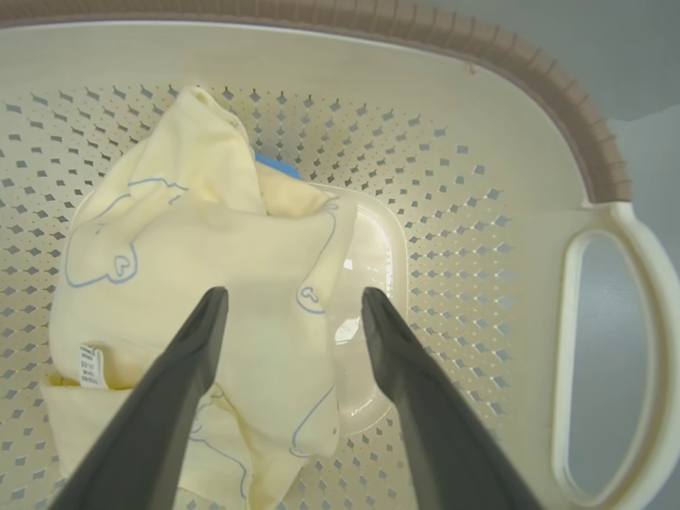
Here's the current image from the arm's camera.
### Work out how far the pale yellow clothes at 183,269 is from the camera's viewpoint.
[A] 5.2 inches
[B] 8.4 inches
[A] 5.2 inches

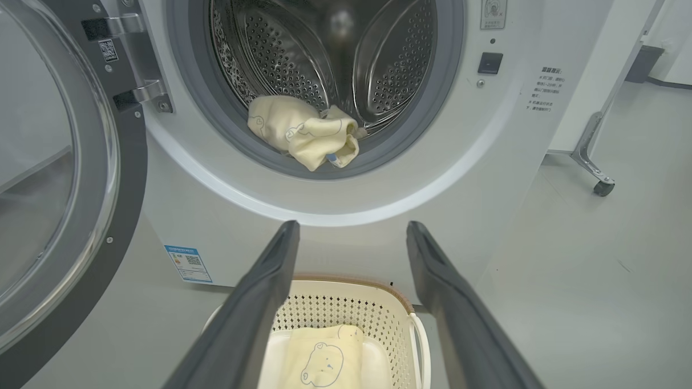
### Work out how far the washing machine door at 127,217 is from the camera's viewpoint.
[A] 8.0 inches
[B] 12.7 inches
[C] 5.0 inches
[B] 12.7 inches

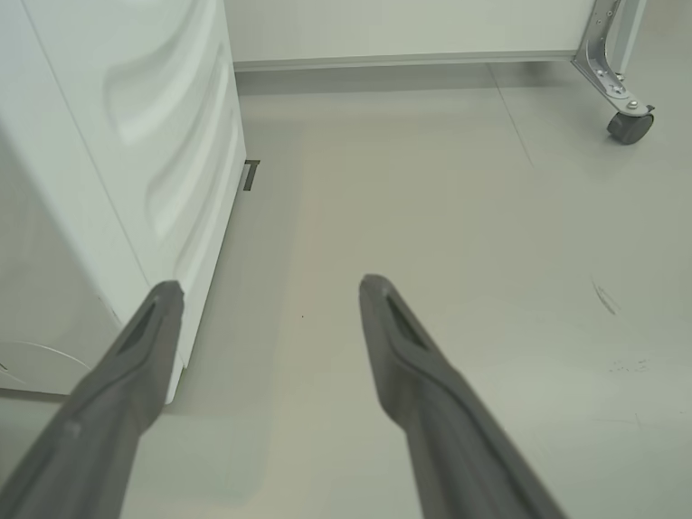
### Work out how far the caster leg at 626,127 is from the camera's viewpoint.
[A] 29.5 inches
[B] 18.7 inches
[A] 29.5 inches

